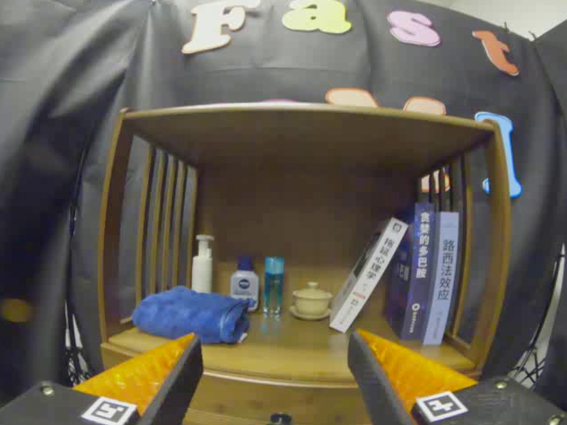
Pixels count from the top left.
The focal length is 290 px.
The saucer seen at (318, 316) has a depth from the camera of 53.4 centimeters.
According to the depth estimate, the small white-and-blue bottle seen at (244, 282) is 59.4 centimeters from the camera.
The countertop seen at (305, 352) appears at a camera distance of 38.2 centimeters.
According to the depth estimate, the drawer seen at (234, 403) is 29.2 centimeters from the camera.
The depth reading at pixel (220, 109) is 35.4 centimeters.
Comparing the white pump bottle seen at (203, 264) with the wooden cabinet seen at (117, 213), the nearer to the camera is the wooden cabinet.
